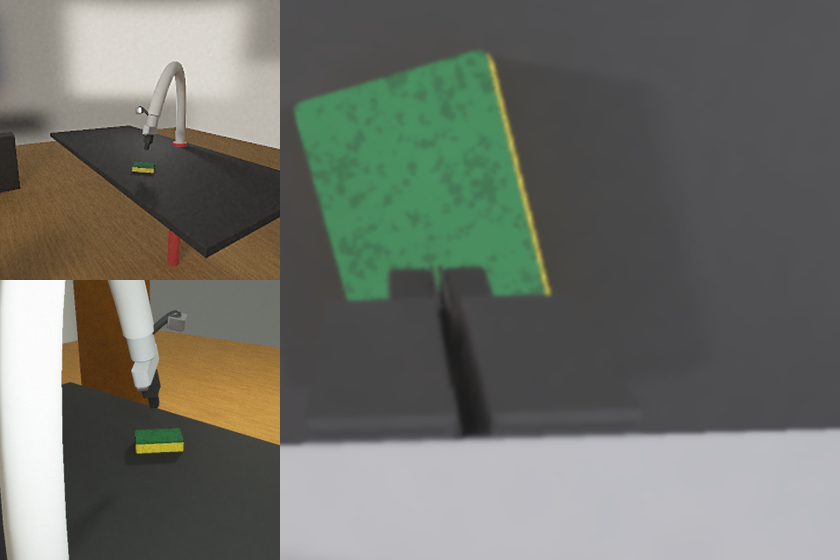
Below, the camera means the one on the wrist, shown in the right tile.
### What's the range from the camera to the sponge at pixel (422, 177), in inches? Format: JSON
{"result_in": 8.9}

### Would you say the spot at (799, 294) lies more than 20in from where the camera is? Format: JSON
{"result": false}

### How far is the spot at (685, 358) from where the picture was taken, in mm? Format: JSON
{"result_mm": 271}

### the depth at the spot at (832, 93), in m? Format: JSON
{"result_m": 0.252}

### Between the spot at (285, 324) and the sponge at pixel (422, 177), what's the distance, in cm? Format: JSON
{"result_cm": 8.6}

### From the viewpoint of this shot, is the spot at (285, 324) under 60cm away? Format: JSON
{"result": true}

